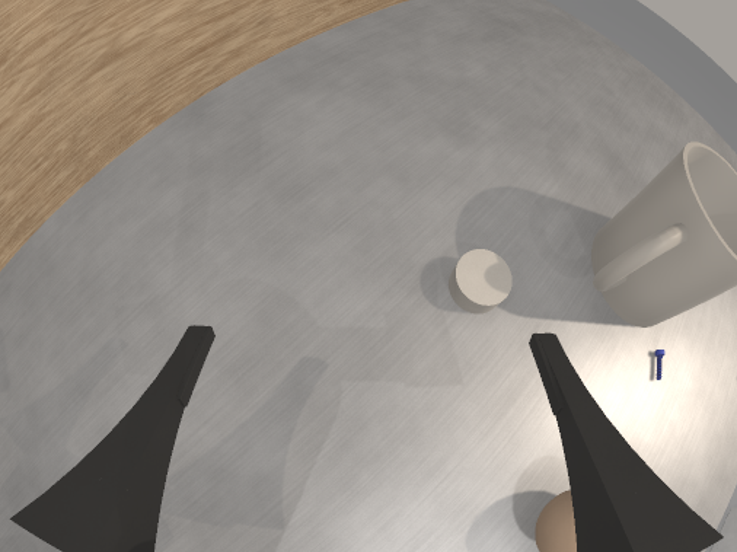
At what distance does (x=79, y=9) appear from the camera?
0.617 ft

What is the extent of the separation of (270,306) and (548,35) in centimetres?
41.5

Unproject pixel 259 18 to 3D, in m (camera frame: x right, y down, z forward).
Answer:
(-0.132, -0.314, 0.353)

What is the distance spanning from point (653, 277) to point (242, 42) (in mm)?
471

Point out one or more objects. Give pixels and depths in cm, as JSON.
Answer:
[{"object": "ball", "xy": [557, 527], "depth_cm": 12.1}, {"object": "cap", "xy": [479, 281], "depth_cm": 18.1}, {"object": "bolt", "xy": [659, 361], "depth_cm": 17.9}, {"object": "mug", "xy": [685, 264], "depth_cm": 13.3}]

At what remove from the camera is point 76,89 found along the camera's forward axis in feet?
0.804

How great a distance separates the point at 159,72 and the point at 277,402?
1.215 feet

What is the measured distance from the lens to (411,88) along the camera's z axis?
0.848 ft

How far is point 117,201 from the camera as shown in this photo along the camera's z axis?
0.208 meters

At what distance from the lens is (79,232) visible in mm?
198

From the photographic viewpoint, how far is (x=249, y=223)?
0.673ft

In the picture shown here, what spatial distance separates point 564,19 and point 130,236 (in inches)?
21.26

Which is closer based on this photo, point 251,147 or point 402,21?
point 251,147

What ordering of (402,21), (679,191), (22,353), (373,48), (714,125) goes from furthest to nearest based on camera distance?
(714,125) > (402,21) > (373,48) > (22,353) > (679,191)

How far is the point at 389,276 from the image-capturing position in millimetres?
197

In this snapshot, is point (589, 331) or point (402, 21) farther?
point (402, 21)

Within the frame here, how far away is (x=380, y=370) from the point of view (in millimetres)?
177

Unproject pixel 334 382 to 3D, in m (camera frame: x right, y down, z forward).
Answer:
(-0.017, 0.052, 0.174)
